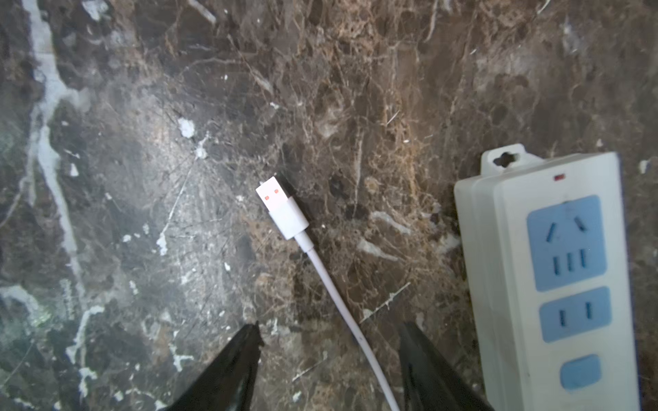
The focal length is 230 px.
<question>camera to the strip at column 555, row 277 distance pls
[cm] Just the number.</question>
<answer>10.0</answer>
<question>For this image, determine the depth of the plug at column 281, row 208. [cm] Just the number.</question>
<answer>11.3</answer>
<question>Distance of the strip at column 555, row 277 relative to the plug at column 281, row 208, in cm? Just the number.</question>
<answer>12.6</answer>
<question>Please tell me the depth of the surface at column 122, row 324 as seen from the camera. [cm] Just the number.</question>
<answer>11.9</answer>
<question>depth from camera for the surface at column 366, row 116
[cm] Just the number.</question>
<answer>11.9</answer>
<question>What's the distance to the surface at column 570, row 293 from the camera position, in cm? Just the number.</question>
<answer>10.1</answer>
